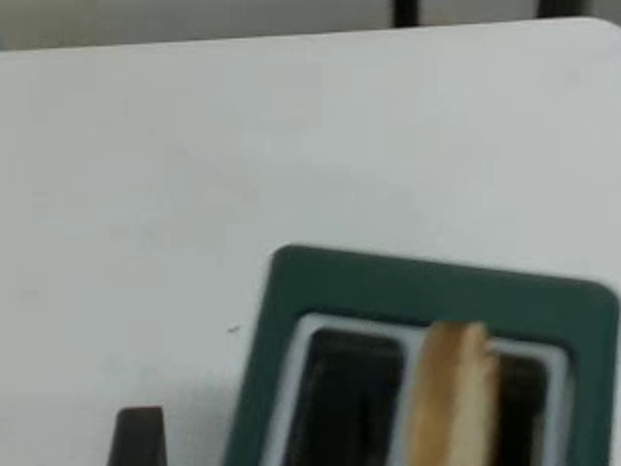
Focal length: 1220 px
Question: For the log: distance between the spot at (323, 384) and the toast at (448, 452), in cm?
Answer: 10.9 centimeters

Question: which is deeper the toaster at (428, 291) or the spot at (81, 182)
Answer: The spot at (81, 182)

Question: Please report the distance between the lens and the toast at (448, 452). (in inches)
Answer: 13.9 inches

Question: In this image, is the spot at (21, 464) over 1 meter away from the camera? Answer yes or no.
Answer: No

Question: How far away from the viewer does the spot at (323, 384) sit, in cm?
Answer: 45.7 centimeters

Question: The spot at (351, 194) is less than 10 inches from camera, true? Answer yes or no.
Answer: No

